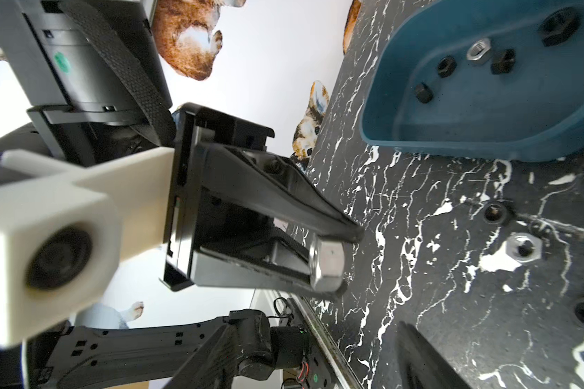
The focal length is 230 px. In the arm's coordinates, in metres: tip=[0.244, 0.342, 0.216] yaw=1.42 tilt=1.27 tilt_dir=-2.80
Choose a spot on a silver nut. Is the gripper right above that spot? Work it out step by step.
Silver nut: pixel (525, 245)
Going straight down, the gripper lands at: (523, 345)
Gap right in the image ≈ 0.029 m
Gap up in the image ≈ 0.071 m
Image right, in the arm's axes = (cos(yaw), sin(yaw)) = (cos(1.42), sin(1.42)) = (0.150, 0.989)
Image up, in the arm's axes = (-sin(yaw), cos(yaw)) = (-0.989, 0.150)
Move = gap right × image right + gap up × image up = 0.029 × (0.150, 0.989) + 0.071 × (-0.989, 0.150) = (-0.066, 0.039) m
Goal = tip + move = (0.244, 0.342) + (-0.066, 0.039) = (0.178, 0.381) m
Length of the move = √((-0.066)² + 0.039²) = 0.077 m
Lined up (within 0.02 m)? 0.077 ≥ 0.02, so no
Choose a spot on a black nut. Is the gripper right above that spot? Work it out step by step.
Black nut: pixel (560, 26)
Going straight down, the gripper lands at: (523, 345)
Gap right in the image ≈ 0.122 m
Gap up in the image ≈ 0.235 m
Image right, in the arm's axes = (cos(yaw), sin(yaw)) = (cos(1.42), sin(1.42)) = (0.150, 0.989)
Image up, in the arm's axes = (-sin(yaw), cos(yaw)) = (-0.989, 0.150)
Move = gap right × image right + gap up × image up = 0.122 × (0.150, 0.989) + 0.235 × (-0.989, 0.150) = (-0.214, 0.156) m
Goal = tip + move = (0.244, 0.342) + (-0.214, 0.156) = (0.030, 0.498) m
Length of the move = √((-0.214)² + 0.156²) = 0.265 m
Lined up (within 0.02 m)? 0.265 ≥ 0.02, so no
